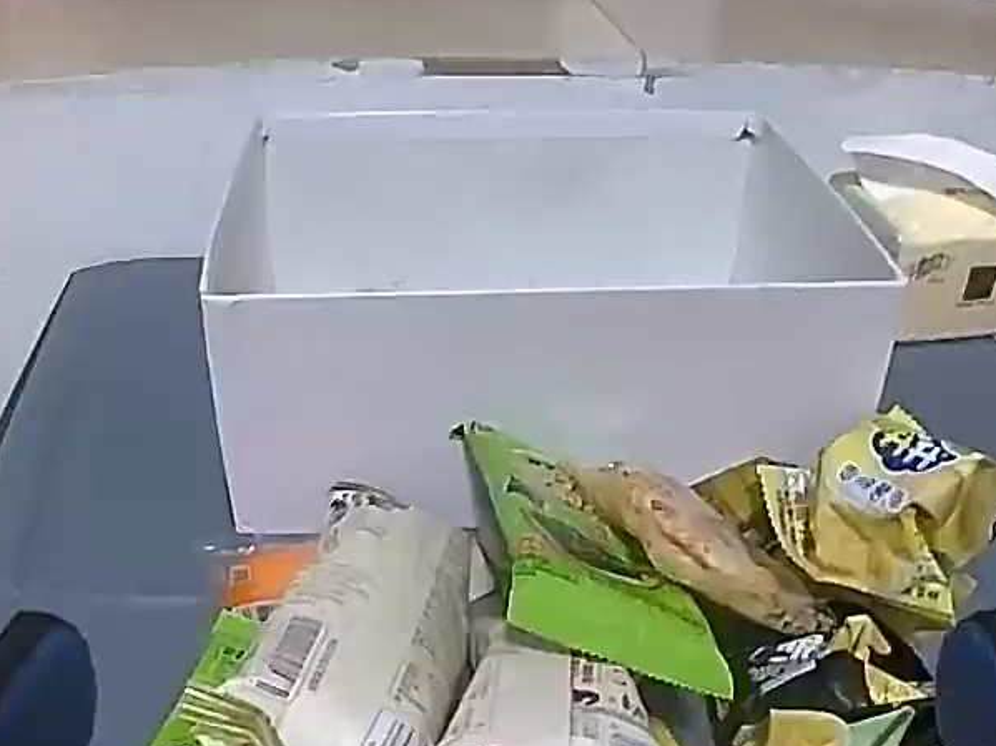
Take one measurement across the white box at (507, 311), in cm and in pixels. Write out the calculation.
Actual size ≈ 28.0 cm
Edges: (205, 330), (902, 287)
Size in the image = √((902 − 205)² + (330 − 287)²) = 698 px
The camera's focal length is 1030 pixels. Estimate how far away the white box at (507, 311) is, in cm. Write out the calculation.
Distance from the camera = focal length × actual size / size in the image = 1030 × 28.0 / 698 = 41.3 cm
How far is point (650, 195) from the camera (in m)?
0.592
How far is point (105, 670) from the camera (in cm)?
35.8
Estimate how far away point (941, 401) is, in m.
0.544
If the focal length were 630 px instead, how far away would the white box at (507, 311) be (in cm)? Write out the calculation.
Distance from the camera = focal length × actual size / size in the image = 630 × 28.0 / 698 = 25.3 cm
